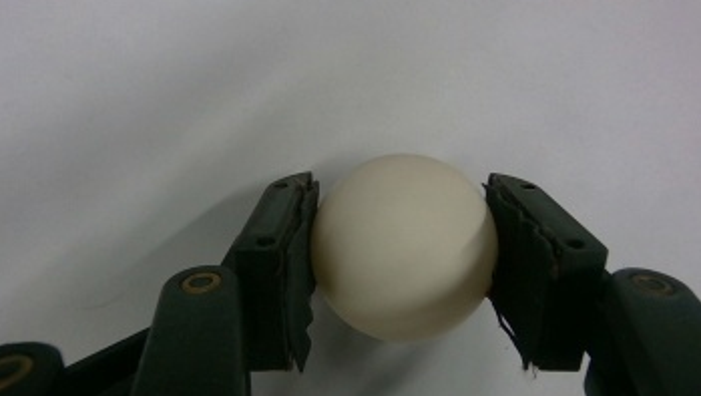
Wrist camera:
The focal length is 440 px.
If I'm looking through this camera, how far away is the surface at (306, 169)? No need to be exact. 12 centimetres.
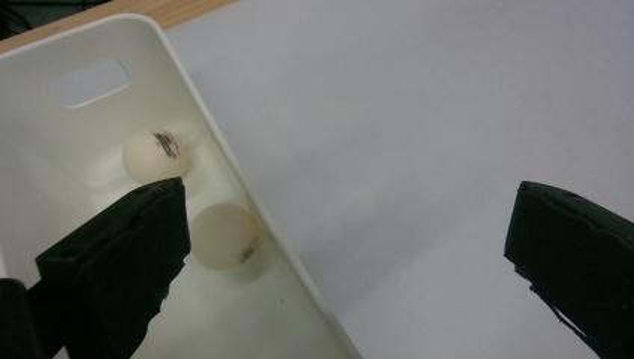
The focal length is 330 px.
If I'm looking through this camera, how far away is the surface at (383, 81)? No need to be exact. 28 centimetres.
